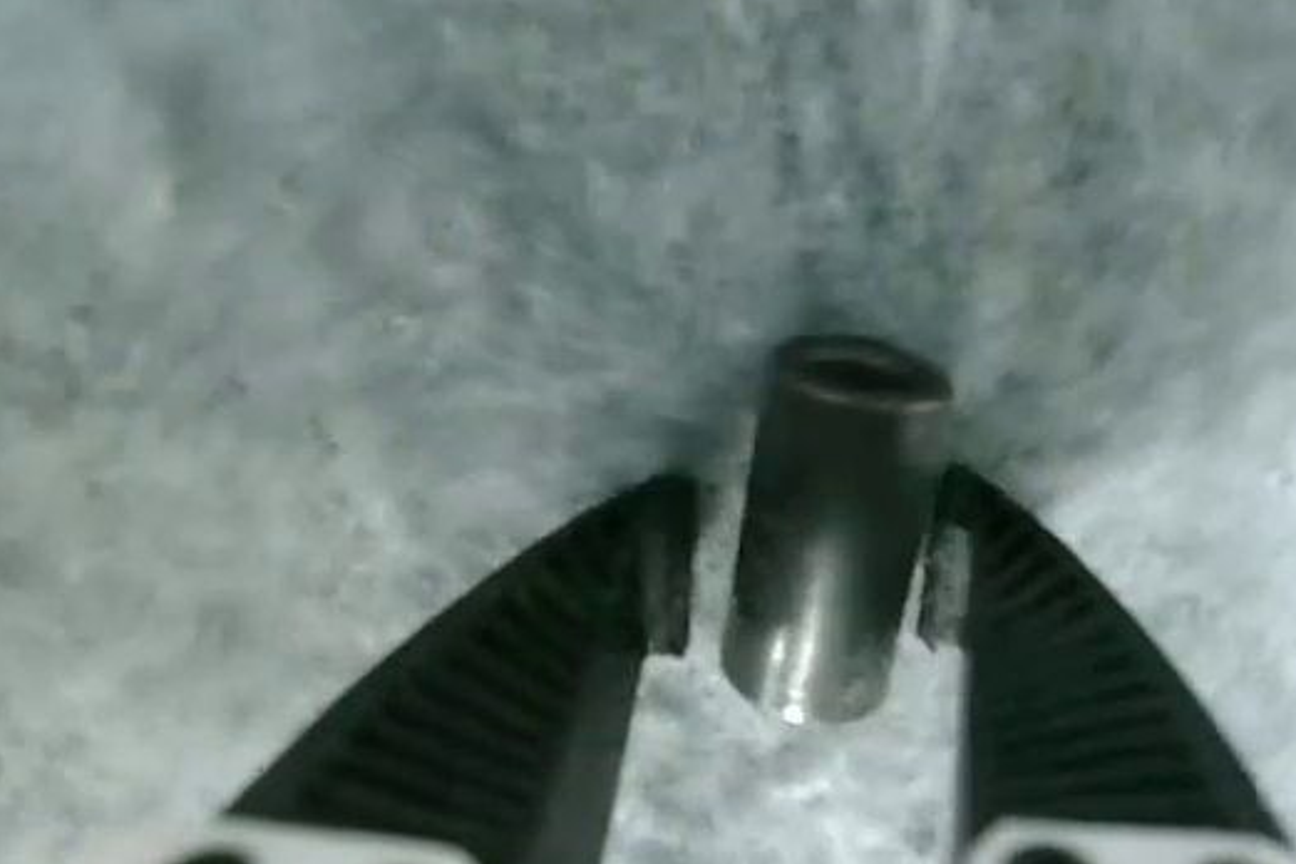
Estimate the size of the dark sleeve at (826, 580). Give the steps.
Physical size: about 3.6 cm
Edges: (801, 722), (869, 338)
Size in the image = sqrt((869 - 801)^2 + (722 - 338)^2) = 390 px
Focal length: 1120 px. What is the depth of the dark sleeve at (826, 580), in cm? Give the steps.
Distance = focal length * physical size / size in the image = 1120 * 3.6 / 390 = 10.3 cm
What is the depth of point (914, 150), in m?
0.105
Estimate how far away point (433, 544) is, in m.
0.113
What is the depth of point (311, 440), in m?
0.108
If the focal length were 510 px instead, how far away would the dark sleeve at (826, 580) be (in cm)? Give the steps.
Distance = focal length * physical size / size in the image = 510 * 3.6 / 390 = 4.7 cm
